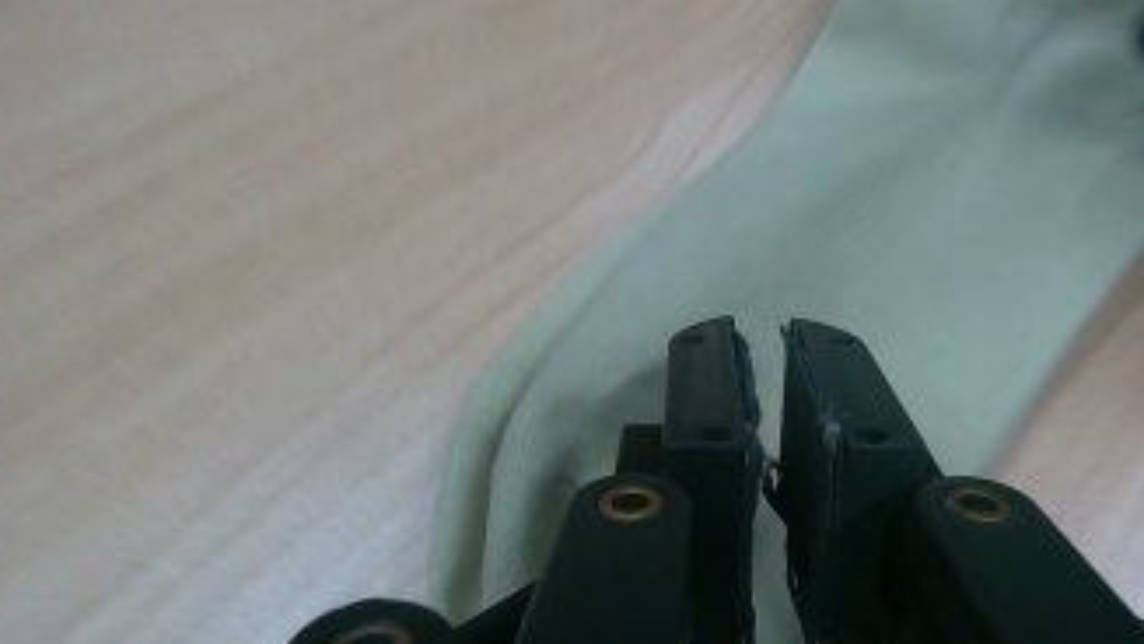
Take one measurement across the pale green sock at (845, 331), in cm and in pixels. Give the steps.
Actual size ≈ 7.6 cm
Opposite edges: (694, 188), (987, 464)
Size in the image = √((987 − 694)² + (464 − 188)²) = 403 px
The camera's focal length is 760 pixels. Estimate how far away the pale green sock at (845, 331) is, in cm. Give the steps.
Distance = focal length × actual size ÷ size in the image = 760 × 7.6 ÷ 403 = 14.3 cm
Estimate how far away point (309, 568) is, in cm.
12.4
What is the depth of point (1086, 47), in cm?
16.2
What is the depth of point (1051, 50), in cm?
16.1
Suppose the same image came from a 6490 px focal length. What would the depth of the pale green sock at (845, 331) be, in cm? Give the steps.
Distance = focal length × actual size ÷ size in the image = 6490 × 7.6 ÷ 403 = 122.4 cm
